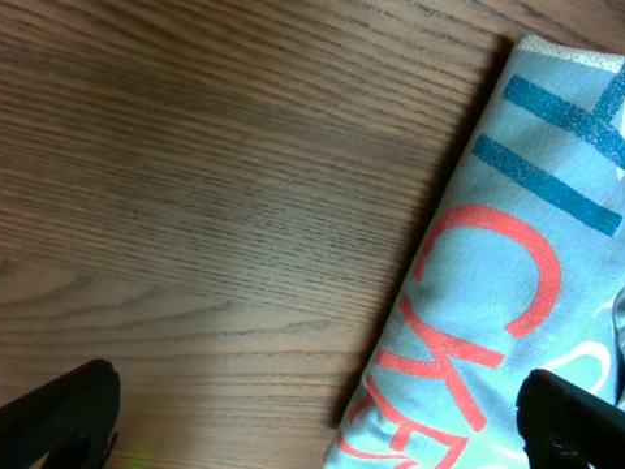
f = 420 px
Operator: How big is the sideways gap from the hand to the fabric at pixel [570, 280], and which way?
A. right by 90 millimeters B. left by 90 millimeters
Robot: A
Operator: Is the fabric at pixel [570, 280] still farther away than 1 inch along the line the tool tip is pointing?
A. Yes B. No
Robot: A
